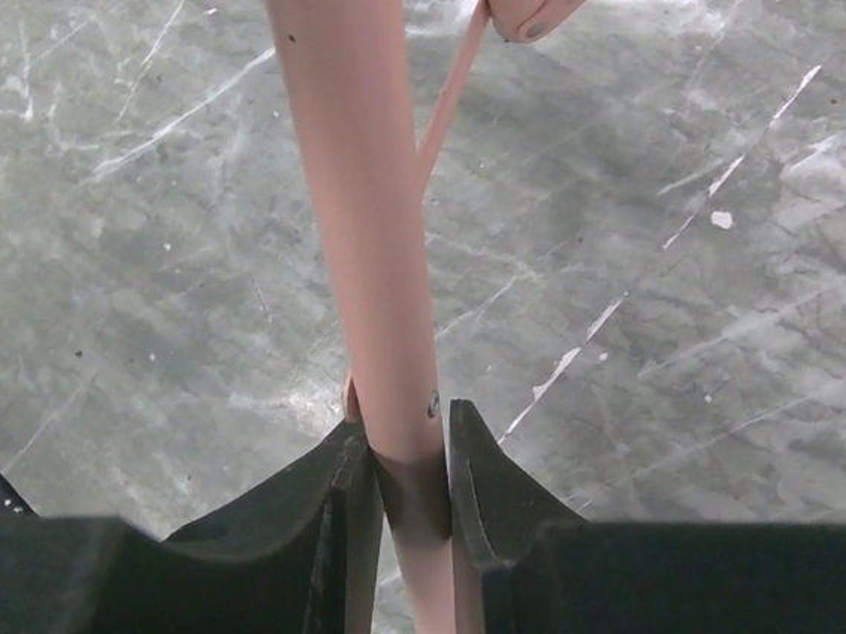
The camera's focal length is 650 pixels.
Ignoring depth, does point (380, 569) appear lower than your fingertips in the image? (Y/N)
Y
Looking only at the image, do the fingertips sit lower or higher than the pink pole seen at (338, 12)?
lower
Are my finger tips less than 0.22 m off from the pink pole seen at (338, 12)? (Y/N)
Y
